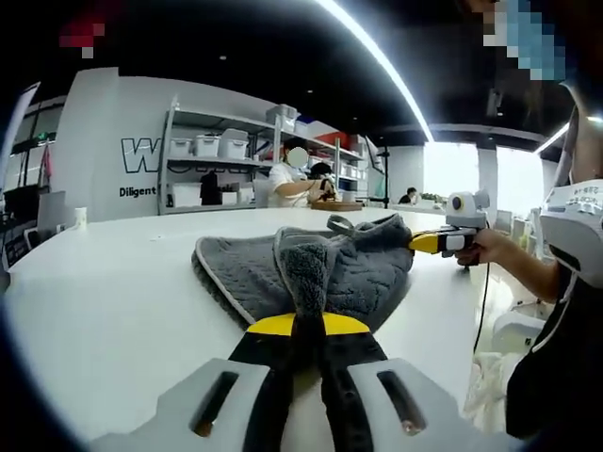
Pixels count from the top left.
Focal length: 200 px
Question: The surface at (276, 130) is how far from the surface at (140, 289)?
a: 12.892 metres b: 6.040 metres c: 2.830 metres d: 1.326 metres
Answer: c

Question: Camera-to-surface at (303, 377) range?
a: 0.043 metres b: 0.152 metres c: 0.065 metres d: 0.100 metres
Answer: d

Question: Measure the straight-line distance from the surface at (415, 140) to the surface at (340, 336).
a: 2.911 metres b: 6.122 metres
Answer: b

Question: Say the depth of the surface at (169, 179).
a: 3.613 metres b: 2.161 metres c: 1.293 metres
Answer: b

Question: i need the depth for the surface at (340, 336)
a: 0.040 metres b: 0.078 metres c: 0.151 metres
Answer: b

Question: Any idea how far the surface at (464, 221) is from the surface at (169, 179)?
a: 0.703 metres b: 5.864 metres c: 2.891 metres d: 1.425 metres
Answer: c

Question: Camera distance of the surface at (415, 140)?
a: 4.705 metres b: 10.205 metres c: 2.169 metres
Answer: a

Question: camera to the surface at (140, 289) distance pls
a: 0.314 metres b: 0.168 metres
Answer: b

